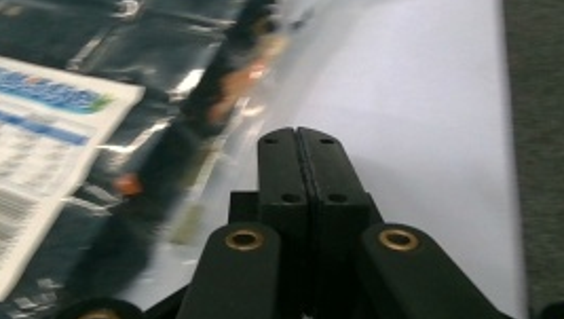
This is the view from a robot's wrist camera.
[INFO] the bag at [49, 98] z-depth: 14.7 cm
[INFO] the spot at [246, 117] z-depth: 14.4 cm
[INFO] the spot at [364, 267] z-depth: 7.3 cm
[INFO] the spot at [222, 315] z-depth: 5.7 cm
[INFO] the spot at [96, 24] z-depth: 16.4 cm
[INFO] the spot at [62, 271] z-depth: 11.8 cm
